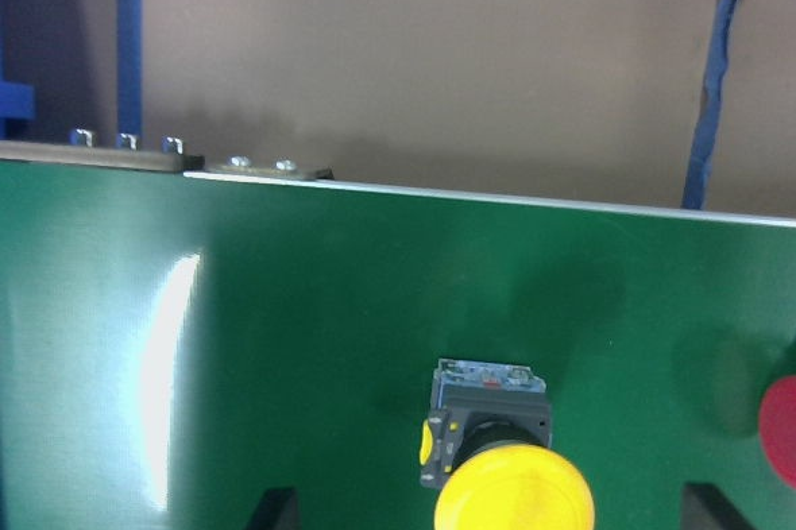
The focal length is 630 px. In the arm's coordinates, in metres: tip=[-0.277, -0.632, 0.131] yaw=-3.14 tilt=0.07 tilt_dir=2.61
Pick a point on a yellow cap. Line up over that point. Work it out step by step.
Yellow cap: at (514, 513)
Where the gripper would land: (483, 500)
Offset right in the picture ~ 0.006 m
Offset up in the picture ~ 0.001 m
Picture right, in the arm's axes = (cos(yaw), sin(yaw)) = (cos(-3.14), sin(-3.14)) = (-1.000, -0.002)
Picture up, in the arm's axes = (-sin(yaw), cos(yaw)) = (0.002, -1.000)
Move = offset right * picture right + offset up * picture up = 0.006 * (-1.000, -0.002) + 0.001 * (0.002, -1.000) = (-0.006, -0.001) m
New position = tip + move = (-0.277, -0.632) + (-0.006, -0.001) = (-0.283, -0.633) m
Distance to move = sqrt((-0.006)**2 + (-0.001)**2) = 0.006 m
Lined up to begin with (within 0.02 m)? 0.006 < 0.02, so yes
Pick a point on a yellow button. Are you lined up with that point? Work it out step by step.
Yellow button: at (427, 443)
Where the gripper would land: (483, 500)
Offset right in the picture ~ -0.013 m
Offset up in the picture ~ 0.000 m
Picture right, in the arm's axes = (cos(yaw), sin(yaw)) = (cos(-3.14), sin(-3.14)) = (-1.000, -0.002)
Picture up, in the arm's axes = (-sin(yaw), cos(yaw)) = (0.002, -1.000)
Move = offset right * picture right + offset up * picture up = -0.013 * (-1.000, -0.002) + 0.000 * (0.002, -1.000) = (0.013, 0.000) m
New position = tip + move = (-0.277, -0.632) + (0.013, 0.000) = (-0.264, -0.632) m
Distance to move = sqrt(0.013**2 + 0.000**2) = 0.013 m
Lined up (within 0.02 m)? 0.013 < 0.02, so yes
